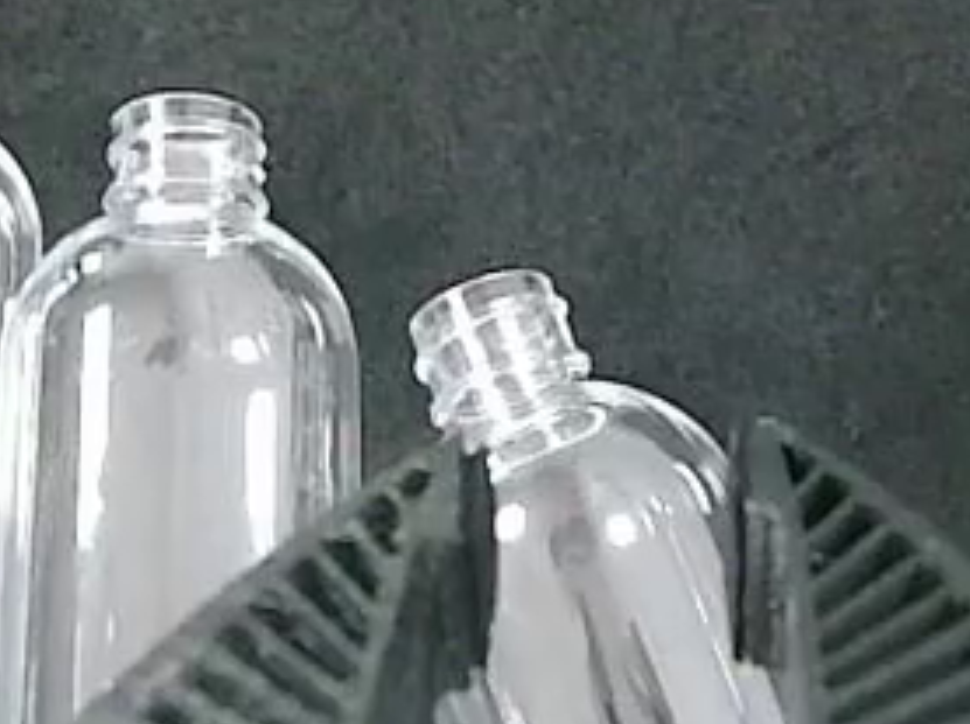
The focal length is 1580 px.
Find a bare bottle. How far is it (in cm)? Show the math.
Pixel: (176, 362)
Edge pixels: (4, 435), (357, 456)
Size in the image = √((357 − 4)² + (456 − 435)²) = 354 px
Actual size ≈ 4.0 cm
Depth = focal length × actual size ÷ size in the image = 1580 × 4.0 ÷ 354 = 17.9 cm
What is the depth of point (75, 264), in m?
0.180
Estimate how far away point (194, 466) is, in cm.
17.0
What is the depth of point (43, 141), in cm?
21.6
